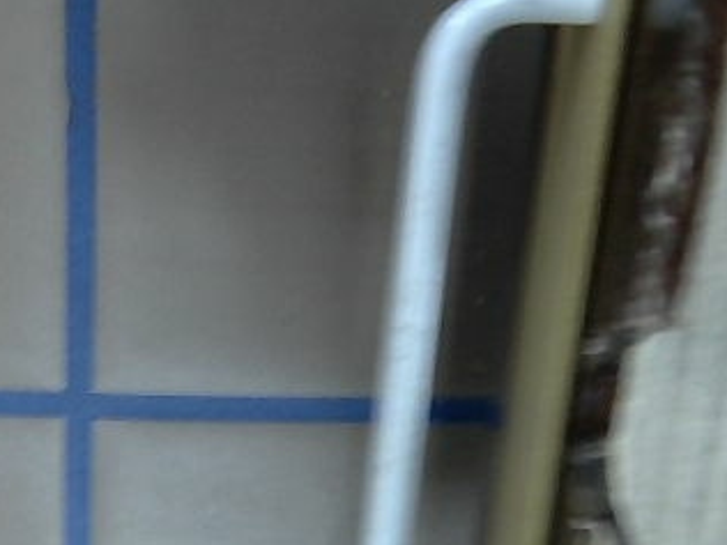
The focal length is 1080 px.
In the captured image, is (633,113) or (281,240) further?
(281,240)

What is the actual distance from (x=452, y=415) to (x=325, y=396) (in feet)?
0.160

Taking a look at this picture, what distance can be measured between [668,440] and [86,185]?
20.3cm

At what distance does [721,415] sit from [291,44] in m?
0.180

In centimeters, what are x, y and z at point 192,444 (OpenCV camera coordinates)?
(-6.3, 6.3, 38.9)

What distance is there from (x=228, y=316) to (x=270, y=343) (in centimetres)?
1.8

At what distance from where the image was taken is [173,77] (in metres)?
0.355

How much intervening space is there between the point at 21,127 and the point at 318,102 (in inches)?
3.91

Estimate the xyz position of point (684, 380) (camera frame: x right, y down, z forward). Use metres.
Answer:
(0.078, 0.027, 0.268)

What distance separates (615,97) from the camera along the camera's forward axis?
194 mm

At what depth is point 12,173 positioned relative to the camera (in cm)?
35.4

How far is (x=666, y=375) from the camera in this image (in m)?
0.267

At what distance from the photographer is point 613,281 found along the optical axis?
198 mm

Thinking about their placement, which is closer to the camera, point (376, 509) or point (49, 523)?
point (376, 509)

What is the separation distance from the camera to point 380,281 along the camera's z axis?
386 millimetres

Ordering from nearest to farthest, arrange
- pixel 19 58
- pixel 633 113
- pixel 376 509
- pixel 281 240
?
pixel 633 113 → pixel 376 509 → pixel 19 58 → pixel 281 240

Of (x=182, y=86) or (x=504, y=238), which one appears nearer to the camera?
(x=182, y=86)

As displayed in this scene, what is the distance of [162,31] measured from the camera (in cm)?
35.1

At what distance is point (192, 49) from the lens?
354 mm

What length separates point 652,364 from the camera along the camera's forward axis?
26.6 centimetres

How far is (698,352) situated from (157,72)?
193 mm

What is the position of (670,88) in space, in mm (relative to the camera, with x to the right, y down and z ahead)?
(51, -31, 185)

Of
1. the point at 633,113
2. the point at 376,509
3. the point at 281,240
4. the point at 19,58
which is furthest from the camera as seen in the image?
the point at 281,240
